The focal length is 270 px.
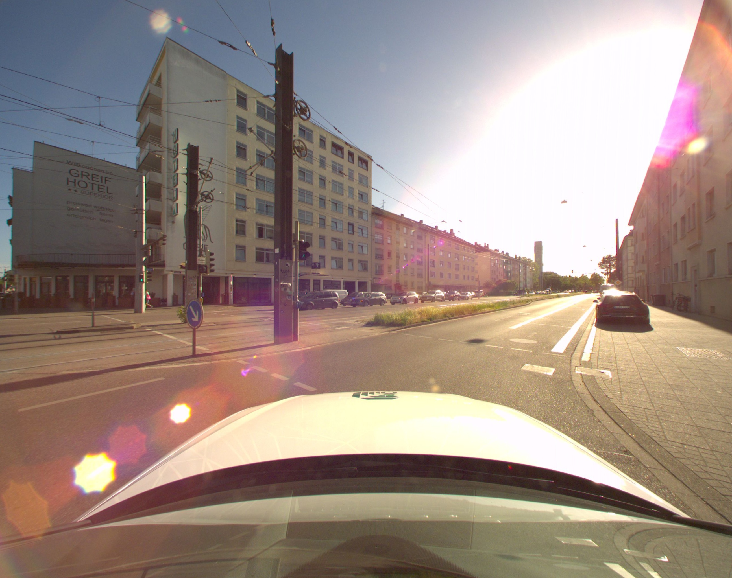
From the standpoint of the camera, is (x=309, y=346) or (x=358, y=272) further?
(x=358, y=272)

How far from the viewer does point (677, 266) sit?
21891mm

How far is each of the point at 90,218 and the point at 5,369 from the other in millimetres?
35228

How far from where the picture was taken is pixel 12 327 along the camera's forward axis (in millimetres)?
10945

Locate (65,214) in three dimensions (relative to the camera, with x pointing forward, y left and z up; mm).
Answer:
(28108, 31409, 7347)

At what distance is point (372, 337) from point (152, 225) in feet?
107

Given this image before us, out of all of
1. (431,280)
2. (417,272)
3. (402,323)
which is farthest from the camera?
(431,280)

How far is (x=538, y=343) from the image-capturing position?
783cm

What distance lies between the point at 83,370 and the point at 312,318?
9941 mm

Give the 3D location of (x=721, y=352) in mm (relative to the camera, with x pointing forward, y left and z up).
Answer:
(6627, -8470, -1545)

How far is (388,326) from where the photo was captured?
10.6 meters

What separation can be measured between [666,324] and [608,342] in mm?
6955

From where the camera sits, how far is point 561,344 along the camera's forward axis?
7.71 meters

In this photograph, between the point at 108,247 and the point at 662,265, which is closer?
the point at 662,265

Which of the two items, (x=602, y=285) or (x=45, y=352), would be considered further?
(x=602, y=285)

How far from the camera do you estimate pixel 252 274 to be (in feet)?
103

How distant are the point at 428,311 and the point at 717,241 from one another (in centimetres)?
1461

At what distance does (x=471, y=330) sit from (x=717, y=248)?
14.1 metres

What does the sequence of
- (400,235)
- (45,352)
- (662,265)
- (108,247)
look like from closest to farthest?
(45,352)
(662,265)
(108,247)
(400,235)

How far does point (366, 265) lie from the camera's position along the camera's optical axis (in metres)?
46.2

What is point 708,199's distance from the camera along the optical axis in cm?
1489

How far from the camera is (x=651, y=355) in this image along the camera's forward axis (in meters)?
6.33

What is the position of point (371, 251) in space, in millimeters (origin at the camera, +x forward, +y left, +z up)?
(46829, -52, 6100)
